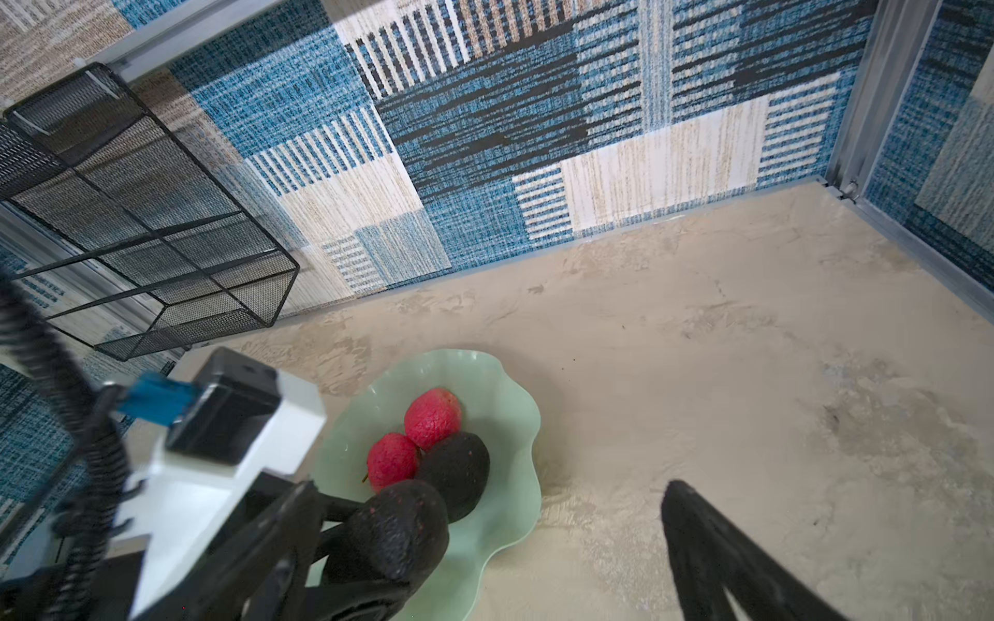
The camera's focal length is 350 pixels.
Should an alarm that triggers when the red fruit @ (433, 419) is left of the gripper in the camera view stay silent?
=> no
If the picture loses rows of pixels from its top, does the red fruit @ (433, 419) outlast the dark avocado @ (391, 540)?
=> no
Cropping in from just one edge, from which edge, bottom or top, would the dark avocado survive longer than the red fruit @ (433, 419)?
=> top
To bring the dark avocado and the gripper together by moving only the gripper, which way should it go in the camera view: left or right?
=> left
